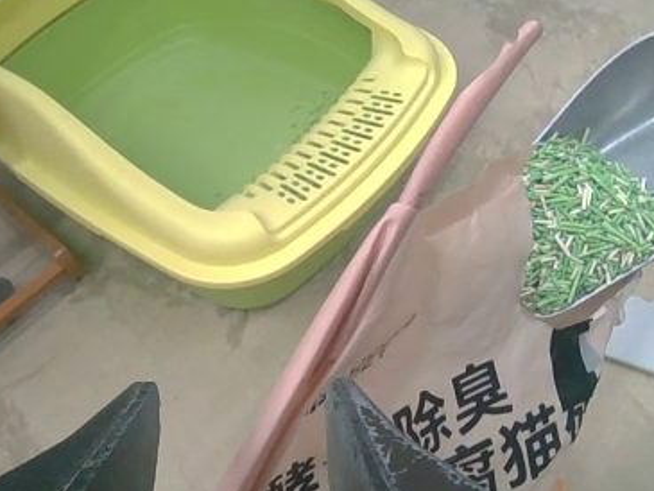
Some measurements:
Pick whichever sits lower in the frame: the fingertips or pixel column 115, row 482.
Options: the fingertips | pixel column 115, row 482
pixel column 115, row 482
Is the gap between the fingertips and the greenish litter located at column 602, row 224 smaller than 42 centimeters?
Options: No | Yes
Yes
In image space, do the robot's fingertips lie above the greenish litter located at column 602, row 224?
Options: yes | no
no
